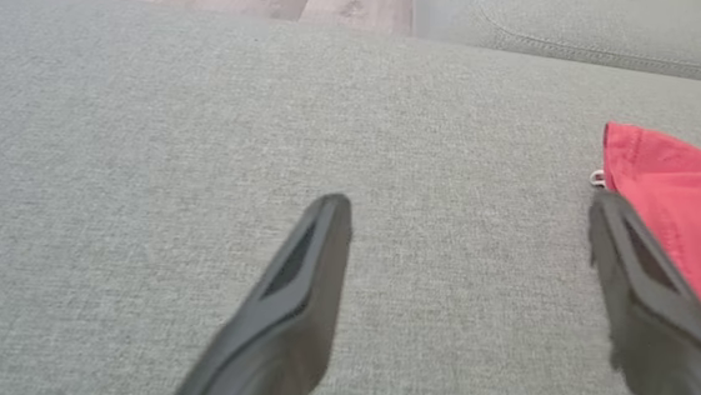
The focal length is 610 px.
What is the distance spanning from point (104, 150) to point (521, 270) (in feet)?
0.593

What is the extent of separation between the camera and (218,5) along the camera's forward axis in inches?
57.68

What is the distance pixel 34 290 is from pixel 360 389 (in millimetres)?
109

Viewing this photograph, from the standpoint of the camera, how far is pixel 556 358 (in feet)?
0.660

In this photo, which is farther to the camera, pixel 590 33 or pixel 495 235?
pixel 590 33

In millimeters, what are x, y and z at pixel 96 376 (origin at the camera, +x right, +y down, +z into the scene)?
(-71, 51, 193)

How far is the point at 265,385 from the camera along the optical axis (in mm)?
75

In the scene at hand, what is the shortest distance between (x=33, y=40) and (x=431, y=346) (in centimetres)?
30.0

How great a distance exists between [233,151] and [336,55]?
136 millimetres

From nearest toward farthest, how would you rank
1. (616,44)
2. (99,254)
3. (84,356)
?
1. (84,356)
2. (99,254)
3. (616,44)

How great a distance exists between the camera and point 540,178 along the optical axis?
28.2 cm

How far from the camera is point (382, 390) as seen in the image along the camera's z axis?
192 mm

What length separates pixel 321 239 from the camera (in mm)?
94

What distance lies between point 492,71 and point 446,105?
80mm

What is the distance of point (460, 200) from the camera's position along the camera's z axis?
26.4 centimetres

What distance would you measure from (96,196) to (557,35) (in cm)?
50.2

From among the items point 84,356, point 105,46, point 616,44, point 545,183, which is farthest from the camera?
point 616,44

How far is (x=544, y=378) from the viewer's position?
19.6cm

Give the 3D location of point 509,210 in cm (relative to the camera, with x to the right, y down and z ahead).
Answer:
(6.9, 0.6, 26.0)

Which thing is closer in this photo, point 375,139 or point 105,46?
point 375,139

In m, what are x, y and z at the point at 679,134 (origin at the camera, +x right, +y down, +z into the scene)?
(0.195, -0.037, 0.335)

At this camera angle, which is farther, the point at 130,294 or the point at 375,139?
the point at 375,139

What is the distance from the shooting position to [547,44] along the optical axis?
60.3 centimetres
